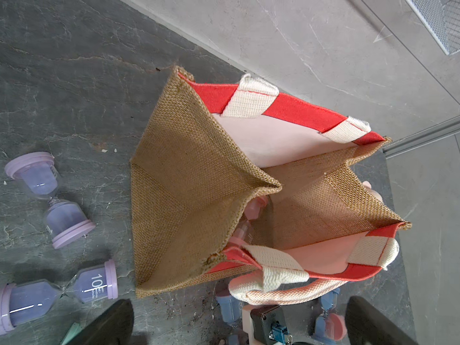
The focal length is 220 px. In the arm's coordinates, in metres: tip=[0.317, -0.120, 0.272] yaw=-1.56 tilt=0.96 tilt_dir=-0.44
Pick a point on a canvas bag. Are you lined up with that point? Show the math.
Canvas bag: at (221, 131)
Where the gripper would land, going straight down: (145, 290)
Gap right in the picture: about 0.002 m
Gap up in the picture: about 0.103 m
Picture right, in the arm's axes = (cos(yaw), sin(yaw)) = (cos(-1.56), sin(-1.56)) = (0.011, -1.000)
Picture up, in the arm's axes = (-sin(yaw), cos(yaw)) = (1.000, 0.011)
Move = gap right * picture right + gap up * picture up = 0.002 * (0.011, -1.000) + 0.103 * (1.000, 0.011) = (0.103, -0.001) m
Goal = tip + move = (0.317, -0.120) + (0.103, -0.001) = (0.420, -0.121) m
Distance to move = sqrt(0.103^2 + (-0.001)^2) = 0.103 m
Lined up (within 0.02 m)? 0.103 >= 0.02, so no
